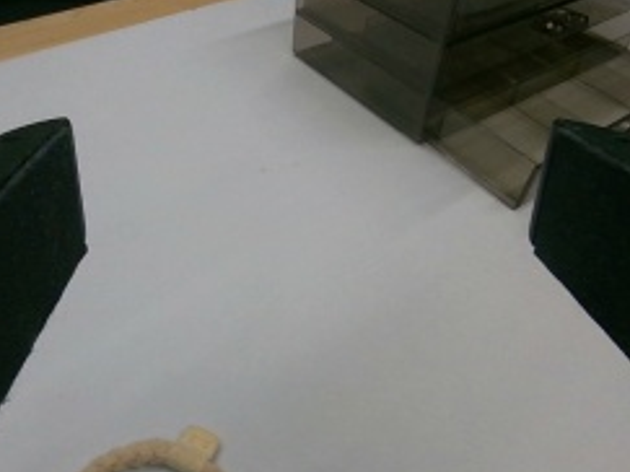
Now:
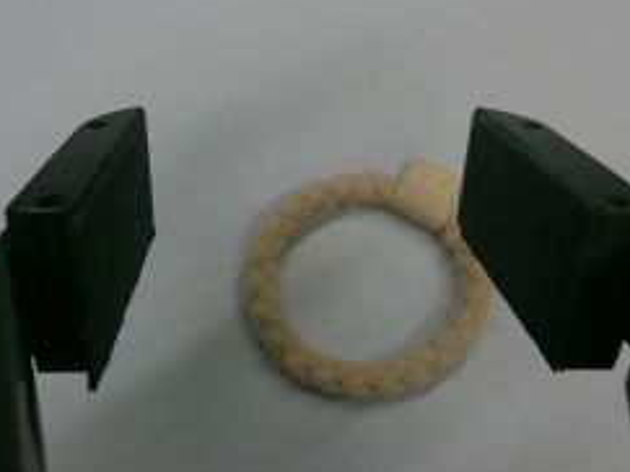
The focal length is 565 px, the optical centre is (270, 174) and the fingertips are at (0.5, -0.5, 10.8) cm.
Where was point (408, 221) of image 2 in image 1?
out of view
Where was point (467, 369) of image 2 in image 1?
out of view
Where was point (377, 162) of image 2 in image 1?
[159, 430]
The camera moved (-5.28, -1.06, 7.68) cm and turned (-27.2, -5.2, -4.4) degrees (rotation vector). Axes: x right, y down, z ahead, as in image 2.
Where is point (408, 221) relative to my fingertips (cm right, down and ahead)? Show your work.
Same point in image 1: out of view, so can't triangulate
Estimated depth ≈ 15.0 cm
Right of the camera = (x − centre x) × depth / focal length = (408 − 270) × 15.0 / 565 = 3.7 cm
Down from the camera = (y − centre y) × depth / focal length = (221 − 174) × 15.0 / 565 = 1.2 cm
From the fingertips = (right, down, depth) − fingertips = (3.7, 1.2, 15.0) − (0.5, -0.5, 10.8) = (3.2, 1.7, 4.2) cm
Would the fingertips close on that exact spot? no
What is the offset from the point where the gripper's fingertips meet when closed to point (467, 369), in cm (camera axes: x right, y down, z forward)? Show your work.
Same point in image 1: out of view, so can't triangulate
Estimated depth ≈ 13.5 cm
Right of the camera = (x − centre x) × depth / focal length = (467 − 270) × 13.5 / 565 = 4.7 cm
Down from the camera = (y − centre y) × depth / focal length = (369 − 174) × 13.5 / 565 = 4.7 cm
From the fingertips = (right, down, depth) − fingertips = (4.7, 4.7, 13.5) − (0.5, -0.5, 10.8) = (4.2, 5.2, 2.7) cm
Would the fingertips close on that exact spot? no
